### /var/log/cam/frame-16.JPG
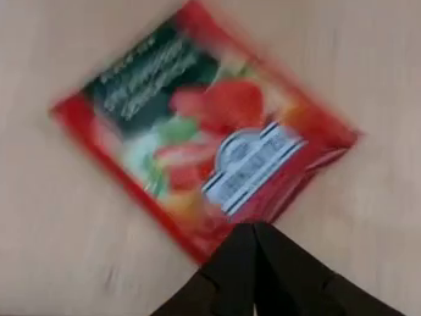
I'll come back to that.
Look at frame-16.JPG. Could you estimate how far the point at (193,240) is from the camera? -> Approximately 11.4 cm
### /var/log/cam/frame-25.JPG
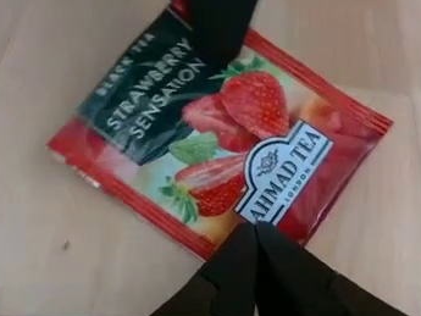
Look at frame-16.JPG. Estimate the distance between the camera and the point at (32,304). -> Approximately 10.6 cm
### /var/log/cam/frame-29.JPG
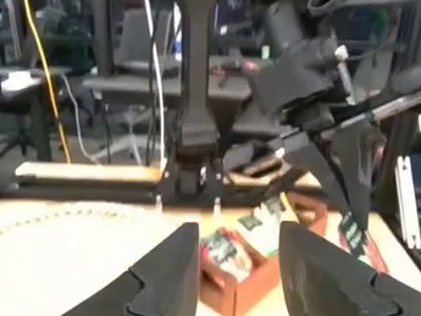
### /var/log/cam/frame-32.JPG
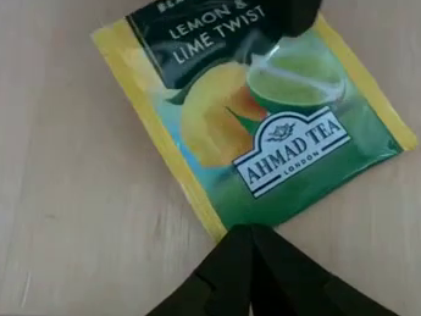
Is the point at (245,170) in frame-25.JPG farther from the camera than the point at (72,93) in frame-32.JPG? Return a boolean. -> False
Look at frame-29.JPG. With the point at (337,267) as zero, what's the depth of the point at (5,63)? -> Approximately 329.1 cm
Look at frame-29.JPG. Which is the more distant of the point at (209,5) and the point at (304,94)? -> The point at (209,5)
